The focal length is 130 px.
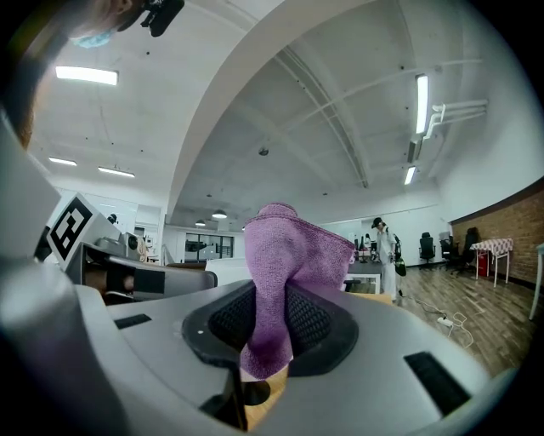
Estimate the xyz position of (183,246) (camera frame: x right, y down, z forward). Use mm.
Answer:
(-5087, 1701, 6560)

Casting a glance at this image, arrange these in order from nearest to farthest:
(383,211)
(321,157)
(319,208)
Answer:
(321,157) → (383,211) → (319,208)

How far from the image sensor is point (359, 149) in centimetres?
266.2

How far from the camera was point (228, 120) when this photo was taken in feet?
7.676

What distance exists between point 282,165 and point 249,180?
5.090 ft

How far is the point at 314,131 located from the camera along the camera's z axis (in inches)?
103.56

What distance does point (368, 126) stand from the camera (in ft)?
6.838

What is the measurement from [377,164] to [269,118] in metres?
3.756

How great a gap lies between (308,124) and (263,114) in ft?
3.296

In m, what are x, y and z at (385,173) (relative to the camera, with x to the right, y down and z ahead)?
(4.356, -1.668, 3.735)

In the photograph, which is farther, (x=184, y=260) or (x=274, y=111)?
(x=184, y=260)

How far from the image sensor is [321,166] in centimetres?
400.4

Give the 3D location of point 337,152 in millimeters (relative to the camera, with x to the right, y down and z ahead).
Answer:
(1963, -1899, 3234)

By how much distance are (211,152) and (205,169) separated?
1.016 metres

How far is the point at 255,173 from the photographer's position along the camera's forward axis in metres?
4.508

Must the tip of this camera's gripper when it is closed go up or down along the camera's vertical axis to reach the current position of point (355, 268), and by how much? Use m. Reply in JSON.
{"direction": "down", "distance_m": 0.767}

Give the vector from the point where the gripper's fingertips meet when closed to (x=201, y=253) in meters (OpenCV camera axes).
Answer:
(-4.035, 2.045, 6.709)

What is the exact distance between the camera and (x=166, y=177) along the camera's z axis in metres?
4.217

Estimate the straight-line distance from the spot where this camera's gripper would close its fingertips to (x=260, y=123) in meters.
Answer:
3.199

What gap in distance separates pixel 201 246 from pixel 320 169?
7212mm

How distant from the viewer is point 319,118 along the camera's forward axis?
7.398 feet

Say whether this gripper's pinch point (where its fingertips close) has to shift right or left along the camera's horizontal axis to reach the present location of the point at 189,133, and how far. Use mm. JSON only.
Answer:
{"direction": "left", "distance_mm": 806}

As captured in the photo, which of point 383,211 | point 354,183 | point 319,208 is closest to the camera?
point 383,211

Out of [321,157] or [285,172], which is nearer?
[321,157]

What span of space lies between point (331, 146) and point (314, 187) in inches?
104.07

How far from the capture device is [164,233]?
6090mm

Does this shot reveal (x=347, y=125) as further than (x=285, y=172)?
No
